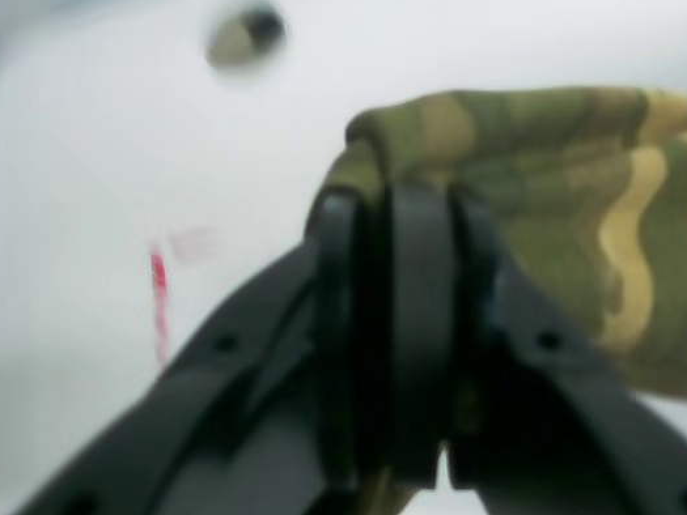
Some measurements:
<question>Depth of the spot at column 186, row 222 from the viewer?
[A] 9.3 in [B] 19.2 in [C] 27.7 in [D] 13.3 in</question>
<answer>[B] 19.2 in</answer>
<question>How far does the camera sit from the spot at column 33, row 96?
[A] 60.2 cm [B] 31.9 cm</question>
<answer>[A] 60.2 cm</answer>
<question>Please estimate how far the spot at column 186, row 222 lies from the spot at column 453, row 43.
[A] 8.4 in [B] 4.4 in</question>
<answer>[A] 8.4 in</answer>
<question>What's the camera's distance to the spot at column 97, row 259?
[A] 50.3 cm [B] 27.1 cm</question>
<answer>[A] 50.3 cm</answer>
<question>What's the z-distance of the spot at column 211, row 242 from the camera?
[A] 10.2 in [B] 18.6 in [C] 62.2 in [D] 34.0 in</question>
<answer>[B] 18.6 in</answer>
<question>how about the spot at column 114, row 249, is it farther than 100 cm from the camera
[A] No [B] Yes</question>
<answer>[A] No</answer>
